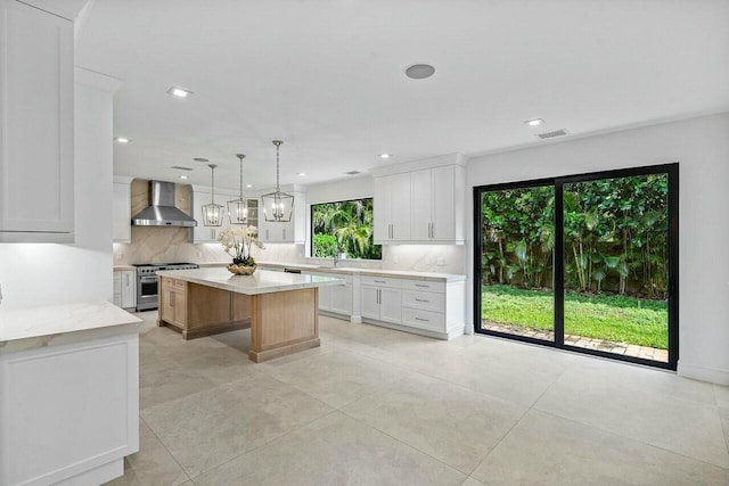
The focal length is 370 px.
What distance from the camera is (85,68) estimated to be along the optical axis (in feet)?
8.39

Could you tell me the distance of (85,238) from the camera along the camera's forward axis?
8.65 feet

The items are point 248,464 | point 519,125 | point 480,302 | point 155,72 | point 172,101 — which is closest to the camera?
point 248,464

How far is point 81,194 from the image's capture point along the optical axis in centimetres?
260

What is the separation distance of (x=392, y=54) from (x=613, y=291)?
154 inches

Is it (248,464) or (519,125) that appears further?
(519,125)

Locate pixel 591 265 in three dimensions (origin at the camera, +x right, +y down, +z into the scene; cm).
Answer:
(280, 28, 450)

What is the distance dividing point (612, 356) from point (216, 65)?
191 inches

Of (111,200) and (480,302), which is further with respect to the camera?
(480,302)

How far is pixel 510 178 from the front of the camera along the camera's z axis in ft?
15.9

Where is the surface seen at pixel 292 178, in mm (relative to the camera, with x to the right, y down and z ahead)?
(-1385, -1243, 7004)

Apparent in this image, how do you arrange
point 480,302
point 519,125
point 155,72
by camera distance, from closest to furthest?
point 155,72 → point 519,125 → point 480,302

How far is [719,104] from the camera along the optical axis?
3215 millimetres

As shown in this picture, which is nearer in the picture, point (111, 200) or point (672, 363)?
point (111, 200)

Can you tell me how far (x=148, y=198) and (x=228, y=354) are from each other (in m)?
4.66

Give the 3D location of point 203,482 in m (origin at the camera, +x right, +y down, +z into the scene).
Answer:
(-0.89, 1.32, 2.02)

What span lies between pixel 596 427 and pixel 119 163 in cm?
674

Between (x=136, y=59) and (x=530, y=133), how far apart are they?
147 inches

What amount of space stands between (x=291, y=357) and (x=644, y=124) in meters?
4.48

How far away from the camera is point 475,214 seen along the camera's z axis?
5.21 m

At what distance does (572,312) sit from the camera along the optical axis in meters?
4.55

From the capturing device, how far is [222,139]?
4332 millimetres

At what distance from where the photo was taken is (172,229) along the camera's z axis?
775 cm
